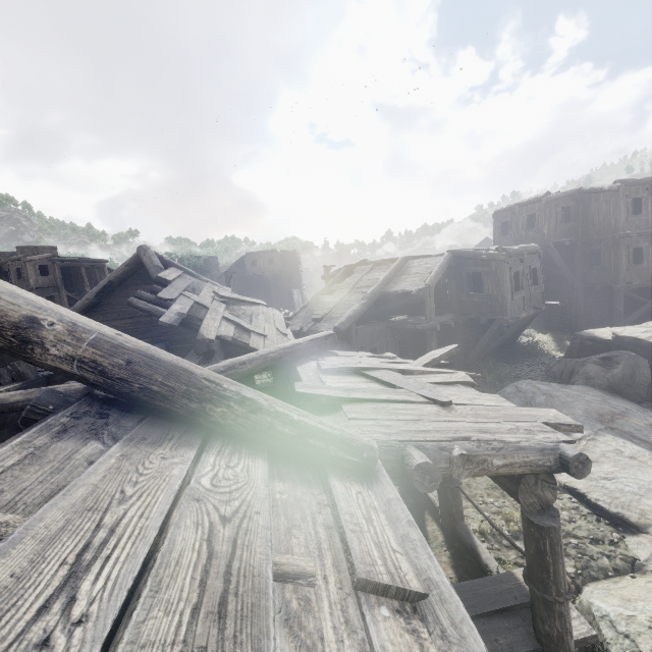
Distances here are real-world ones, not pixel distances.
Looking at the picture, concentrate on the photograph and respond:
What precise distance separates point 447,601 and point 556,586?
3358 millimetres

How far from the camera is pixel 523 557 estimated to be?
18.6 feet

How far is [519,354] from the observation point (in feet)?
56.4

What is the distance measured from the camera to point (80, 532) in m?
1.18

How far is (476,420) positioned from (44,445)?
4178mm

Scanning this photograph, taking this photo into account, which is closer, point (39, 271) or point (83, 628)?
point (83, 628)

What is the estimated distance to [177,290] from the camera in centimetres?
884

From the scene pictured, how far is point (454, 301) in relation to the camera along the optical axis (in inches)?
608

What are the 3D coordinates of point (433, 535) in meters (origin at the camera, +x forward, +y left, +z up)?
(6.34, -2.09, -4.07)

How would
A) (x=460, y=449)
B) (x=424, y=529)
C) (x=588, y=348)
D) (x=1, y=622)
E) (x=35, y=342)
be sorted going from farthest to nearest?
(x=588, y=348), (x=424, y=529), (x=460, y=449), (x=35, y=342), (x=1, y=622)

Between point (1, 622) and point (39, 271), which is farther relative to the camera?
point (39, 271)

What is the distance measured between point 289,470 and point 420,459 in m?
1.36

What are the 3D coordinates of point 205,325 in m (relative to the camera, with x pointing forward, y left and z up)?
(7.66, 2.84, 0.01)

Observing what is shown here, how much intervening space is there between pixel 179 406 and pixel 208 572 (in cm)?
138

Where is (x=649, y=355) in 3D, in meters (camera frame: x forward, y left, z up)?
(11.54, -11.45, -1.03)

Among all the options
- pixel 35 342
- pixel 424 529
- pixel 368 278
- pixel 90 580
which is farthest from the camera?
pixel 368 278

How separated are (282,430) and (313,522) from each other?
2.44 feet

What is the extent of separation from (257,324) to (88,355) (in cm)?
711

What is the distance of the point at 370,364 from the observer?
20.6 feet

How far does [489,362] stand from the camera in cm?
1480

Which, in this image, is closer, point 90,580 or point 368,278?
point 90,580

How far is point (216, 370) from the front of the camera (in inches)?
219

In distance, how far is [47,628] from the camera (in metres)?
0.84
